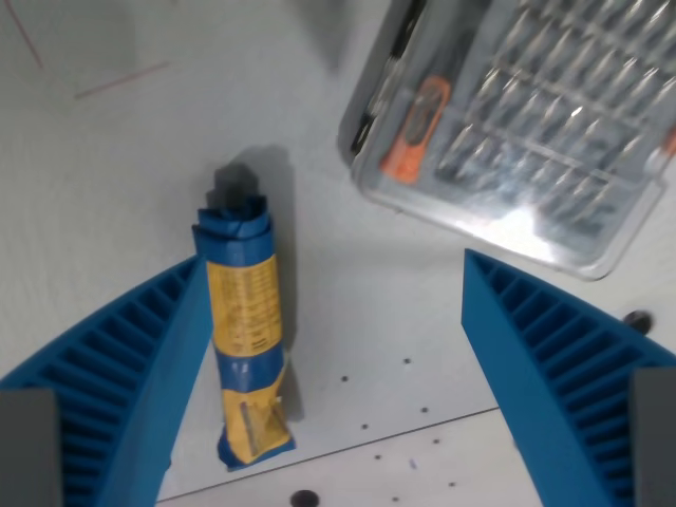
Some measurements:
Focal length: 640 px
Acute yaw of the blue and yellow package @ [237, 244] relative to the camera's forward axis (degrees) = 0
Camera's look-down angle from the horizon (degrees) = 64
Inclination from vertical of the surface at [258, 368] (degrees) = 67
